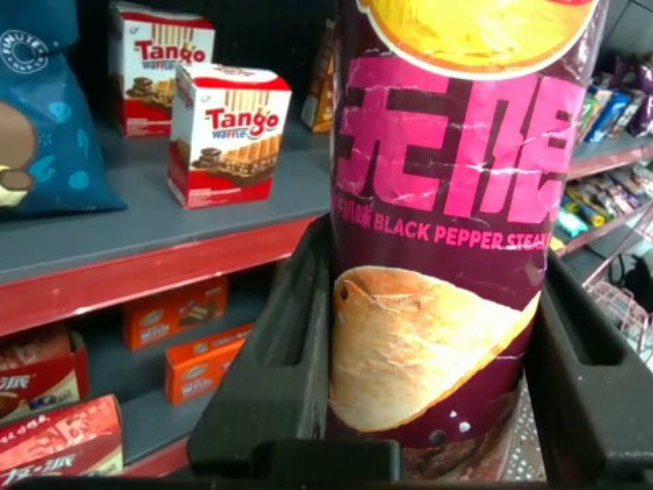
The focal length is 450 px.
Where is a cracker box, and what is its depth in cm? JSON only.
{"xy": [231, 100], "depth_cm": 41.1}
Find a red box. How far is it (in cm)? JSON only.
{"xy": [61, 443], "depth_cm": 53.1}
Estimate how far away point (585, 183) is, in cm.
196.2
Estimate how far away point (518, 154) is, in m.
0.08
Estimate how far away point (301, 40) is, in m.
0.72
